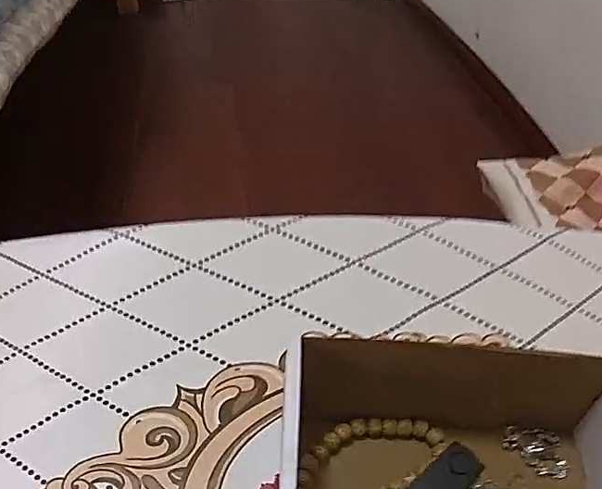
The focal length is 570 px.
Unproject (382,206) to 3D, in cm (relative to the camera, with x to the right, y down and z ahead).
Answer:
(17.2, -8.4, 121.4)

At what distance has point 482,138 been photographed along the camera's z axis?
4.879 ft

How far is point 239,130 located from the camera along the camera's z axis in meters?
1.41

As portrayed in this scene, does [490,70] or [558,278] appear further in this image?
[490,70]

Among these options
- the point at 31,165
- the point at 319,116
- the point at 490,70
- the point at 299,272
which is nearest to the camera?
the point at 299,272

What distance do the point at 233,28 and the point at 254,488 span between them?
6.372 feet

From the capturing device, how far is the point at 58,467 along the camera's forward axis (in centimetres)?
26.7

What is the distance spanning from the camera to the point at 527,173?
90.1 centimetres

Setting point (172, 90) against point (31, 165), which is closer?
point (31, 165)

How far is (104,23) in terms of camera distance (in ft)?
6.72

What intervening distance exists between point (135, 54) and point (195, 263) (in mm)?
1620

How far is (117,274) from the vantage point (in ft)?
1.24

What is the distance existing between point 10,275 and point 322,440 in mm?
253

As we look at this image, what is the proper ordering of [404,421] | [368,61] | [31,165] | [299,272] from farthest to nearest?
[368,61] > [31,165] > [299,272] > [404,421]

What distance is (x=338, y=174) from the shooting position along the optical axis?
4.232 feet

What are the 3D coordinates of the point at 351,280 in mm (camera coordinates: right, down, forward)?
(34, 23, 382)

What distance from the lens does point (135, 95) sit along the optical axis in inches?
61.02

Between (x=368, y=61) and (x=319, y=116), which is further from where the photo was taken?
(x=368, y=61)

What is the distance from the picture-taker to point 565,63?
4.011 ft

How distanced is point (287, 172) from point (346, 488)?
1.05 metres

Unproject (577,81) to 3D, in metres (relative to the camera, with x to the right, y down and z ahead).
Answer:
(0.638, -0.414, 1.181)

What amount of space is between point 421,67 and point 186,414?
67.46 inches

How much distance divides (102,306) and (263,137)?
1.08 meters
